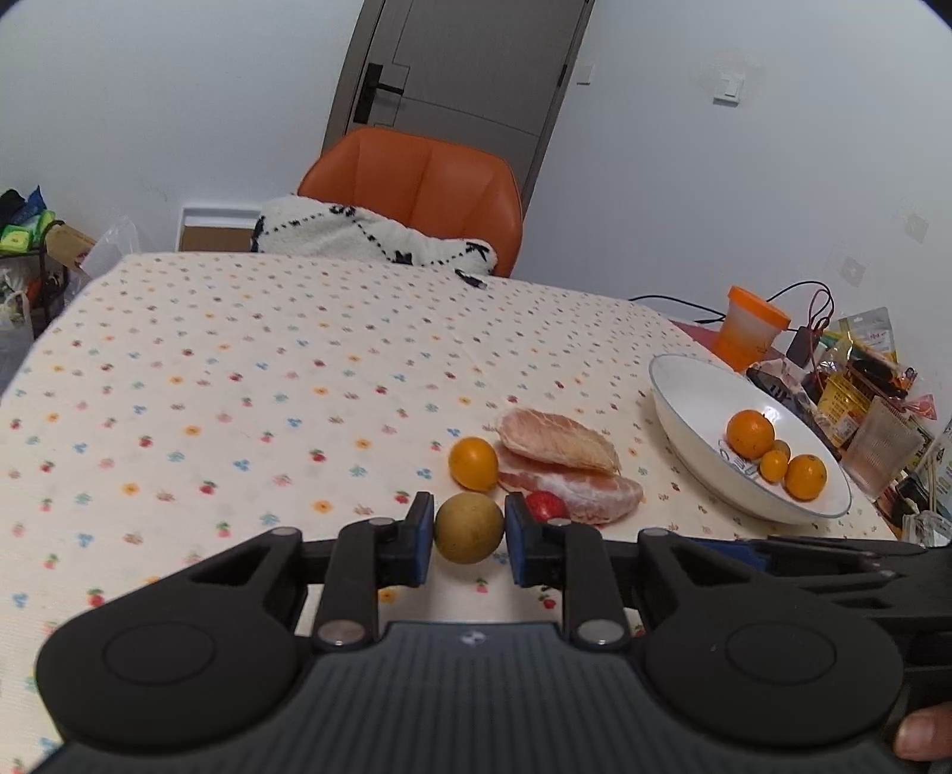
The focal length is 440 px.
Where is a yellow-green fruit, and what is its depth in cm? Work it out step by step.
Position in the image: (467, 530)
Opposite edges: (469, 492), (469, 563)
Span in the image = 563 - 492 = 71 px
Actual span ≈ 2.5 cm
Distance = focal length × actual span / span in the image = 440 × 2.5 / 71 = 15.5 cm
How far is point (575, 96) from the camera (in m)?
1.465
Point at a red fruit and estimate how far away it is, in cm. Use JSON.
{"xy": [547, 506], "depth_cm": 19.0}
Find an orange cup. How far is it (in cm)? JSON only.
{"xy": [751, 326], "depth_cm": 51.2}
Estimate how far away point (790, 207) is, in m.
0.797
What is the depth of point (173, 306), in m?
0.280
